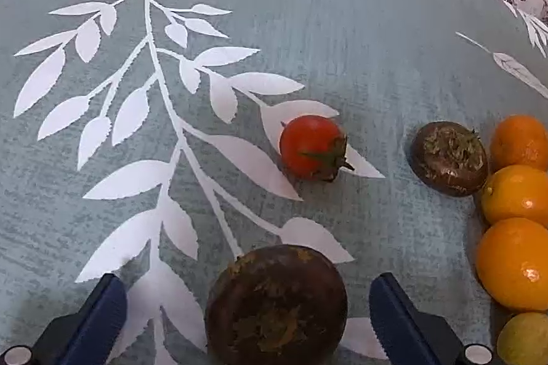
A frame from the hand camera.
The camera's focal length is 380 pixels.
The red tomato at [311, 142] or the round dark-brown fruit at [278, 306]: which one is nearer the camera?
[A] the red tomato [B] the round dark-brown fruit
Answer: B
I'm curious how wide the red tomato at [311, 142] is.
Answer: 2.8 centimeters
